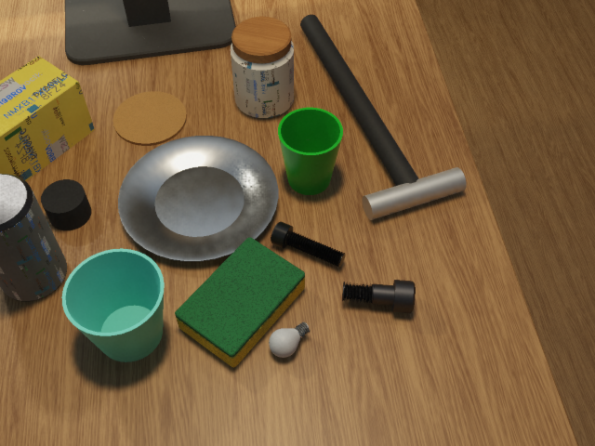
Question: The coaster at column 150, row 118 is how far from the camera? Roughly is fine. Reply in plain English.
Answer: Roughly 824 mm.

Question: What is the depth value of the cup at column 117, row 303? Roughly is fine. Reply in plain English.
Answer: It's about 669 mm away.

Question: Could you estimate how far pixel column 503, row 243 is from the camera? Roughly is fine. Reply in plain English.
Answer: Maybe 725 mm.

